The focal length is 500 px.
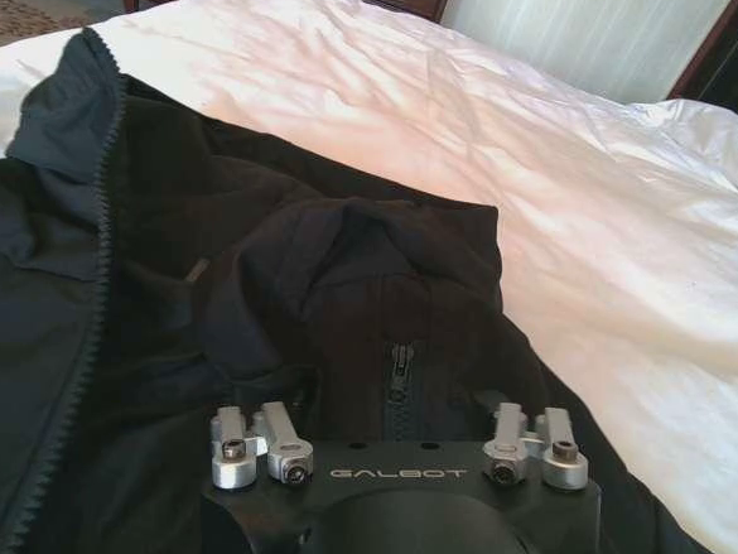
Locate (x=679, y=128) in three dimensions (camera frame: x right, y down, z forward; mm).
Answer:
(808, -389, 1302)

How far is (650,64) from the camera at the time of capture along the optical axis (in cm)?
315.6

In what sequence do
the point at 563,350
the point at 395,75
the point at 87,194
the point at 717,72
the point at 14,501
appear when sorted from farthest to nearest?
1. the point at 717,72
2. the point at 395,75
3. the point at 563,350
4. the point at 87,194
5. the point at 14,501

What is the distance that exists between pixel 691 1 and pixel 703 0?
60mm

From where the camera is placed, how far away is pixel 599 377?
1.092 ft

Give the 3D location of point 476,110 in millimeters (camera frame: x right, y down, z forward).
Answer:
(167, -261, 780)

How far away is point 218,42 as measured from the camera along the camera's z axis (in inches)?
24.31

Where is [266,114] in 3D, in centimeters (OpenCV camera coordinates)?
(-9.9, -15.8, 47.8)

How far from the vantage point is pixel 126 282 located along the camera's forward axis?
21.5cm

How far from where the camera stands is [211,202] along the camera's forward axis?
282 millimetres

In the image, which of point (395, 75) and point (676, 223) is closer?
point (676, 223)

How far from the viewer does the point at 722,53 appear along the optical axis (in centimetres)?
297.2

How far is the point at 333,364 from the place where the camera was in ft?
0.741

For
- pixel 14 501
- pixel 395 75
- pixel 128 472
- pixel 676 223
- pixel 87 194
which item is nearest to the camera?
pixel 14 501

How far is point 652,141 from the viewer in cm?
101.1

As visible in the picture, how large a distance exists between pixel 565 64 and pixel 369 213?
346.5cm

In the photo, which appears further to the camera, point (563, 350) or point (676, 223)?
point (676, 223)

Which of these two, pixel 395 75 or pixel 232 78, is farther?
pixel 395 75

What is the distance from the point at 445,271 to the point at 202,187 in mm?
153

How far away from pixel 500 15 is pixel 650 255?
305.8 centimetres

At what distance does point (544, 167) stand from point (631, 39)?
10.293 ft

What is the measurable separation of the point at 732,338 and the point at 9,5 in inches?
119.33

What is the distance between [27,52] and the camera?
0.445 metres
